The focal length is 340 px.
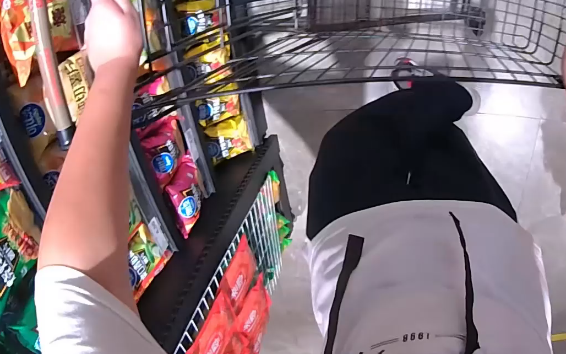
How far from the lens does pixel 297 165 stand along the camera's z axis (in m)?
1.406

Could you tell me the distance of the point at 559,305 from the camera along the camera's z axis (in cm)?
129.0

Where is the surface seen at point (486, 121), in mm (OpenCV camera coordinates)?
(712, -214, 1038)

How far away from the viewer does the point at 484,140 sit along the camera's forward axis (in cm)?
106.1

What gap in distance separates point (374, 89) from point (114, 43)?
95.5 cm

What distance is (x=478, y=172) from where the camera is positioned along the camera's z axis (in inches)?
23.08

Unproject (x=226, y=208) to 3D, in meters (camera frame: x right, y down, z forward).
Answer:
(-0.167, 0.090, 0.986)

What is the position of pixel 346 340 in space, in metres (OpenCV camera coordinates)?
(0.071, 0.190, 0.356)

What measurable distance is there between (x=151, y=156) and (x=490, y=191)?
73.1cm

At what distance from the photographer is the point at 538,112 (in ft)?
3.203

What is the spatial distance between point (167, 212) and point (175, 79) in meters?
0.330

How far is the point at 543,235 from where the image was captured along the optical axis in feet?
3.832

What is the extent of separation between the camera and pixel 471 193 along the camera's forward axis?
52.3 centimetres

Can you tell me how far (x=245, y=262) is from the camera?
920 millimetres

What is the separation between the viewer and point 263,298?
103.7 cm
